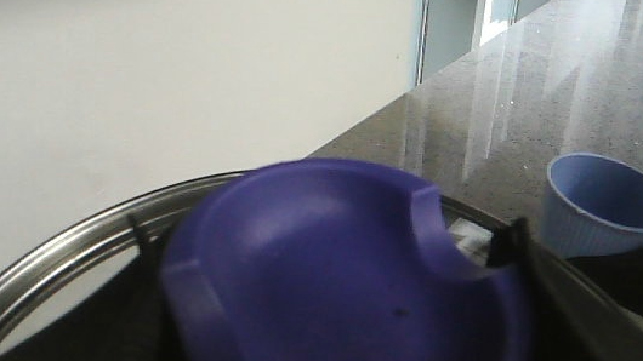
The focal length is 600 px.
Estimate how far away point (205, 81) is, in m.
0.51
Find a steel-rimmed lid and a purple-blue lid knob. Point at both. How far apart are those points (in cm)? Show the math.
Steel-rimmed lid: at (32, 271), depth ≈ 17.3 cm
Purple-blue lid knob: at (347, 294), depth ≈ 9.5 cm
Offset in the image plane ≈ 9.2 cm
Depth offset = 17.3 - 9.5 = 7.8 cm
Distance = sqrt(offset in the image plane^2 + depth offset^2) = sqrt(9.2^2 + 7.8^2) = 12.1 cm
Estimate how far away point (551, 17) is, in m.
1.24
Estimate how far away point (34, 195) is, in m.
0.41
